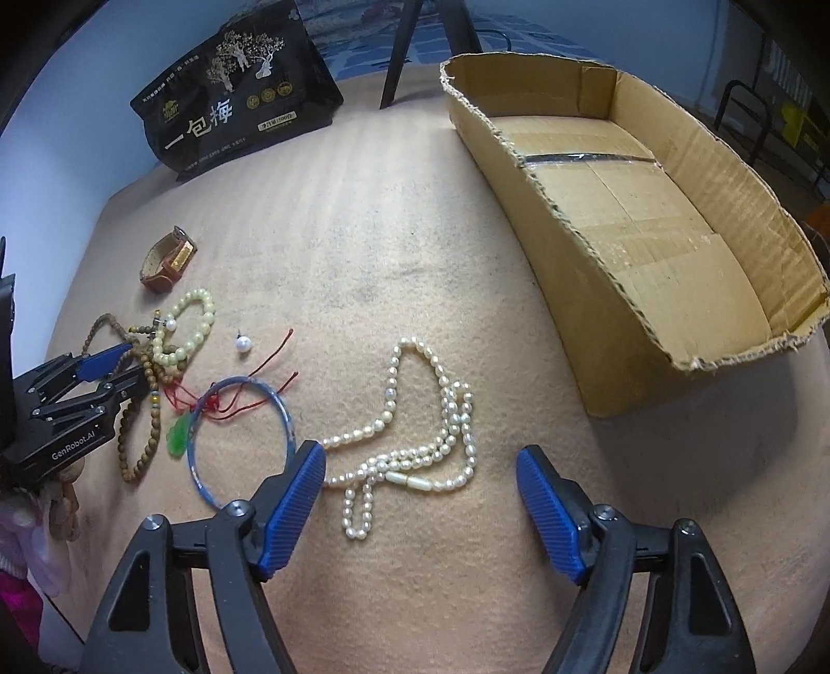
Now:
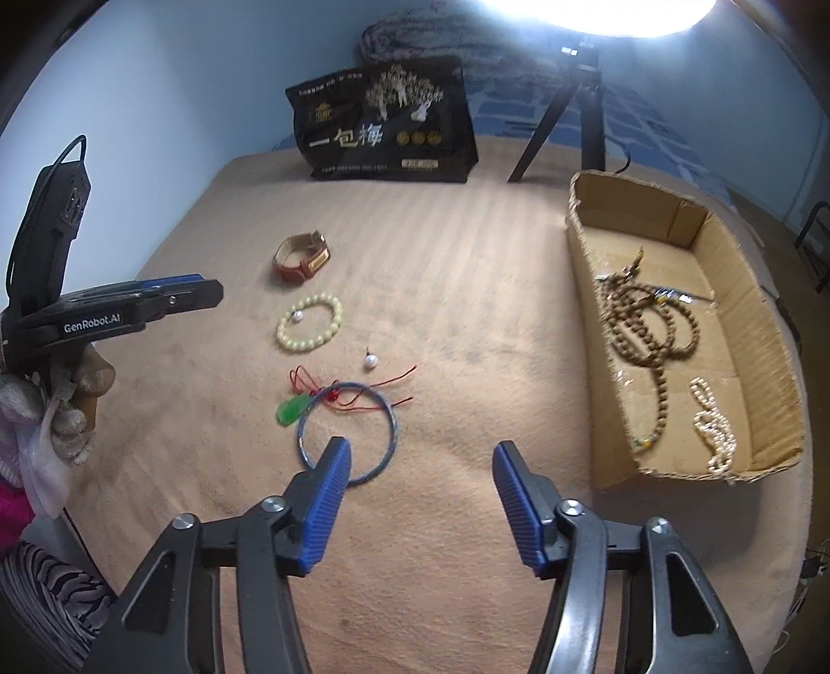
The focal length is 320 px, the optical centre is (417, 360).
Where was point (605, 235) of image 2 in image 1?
[503, 120]
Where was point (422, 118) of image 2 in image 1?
[267, 73]
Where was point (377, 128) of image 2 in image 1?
[226, 103]
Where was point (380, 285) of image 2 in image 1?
[245, 254]
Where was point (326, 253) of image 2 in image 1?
[188, 245]
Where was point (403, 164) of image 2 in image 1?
[260, 128]
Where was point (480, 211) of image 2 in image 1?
[349, 140]
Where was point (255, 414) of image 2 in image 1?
[151, 454]
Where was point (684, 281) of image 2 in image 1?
[614, 144]
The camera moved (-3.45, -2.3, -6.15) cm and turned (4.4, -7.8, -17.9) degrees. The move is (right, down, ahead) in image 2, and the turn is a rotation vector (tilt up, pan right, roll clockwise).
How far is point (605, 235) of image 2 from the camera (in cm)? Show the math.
In image 1: (503, 120)
Lens distortion: too large to triangulate
Estimated depth: about 26.2 cm
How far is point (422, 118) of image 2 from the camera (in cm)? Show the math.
In image 1: (267, 73)
Lens distortion: too large to triangulate
Estimated depth: about 29.2 cm
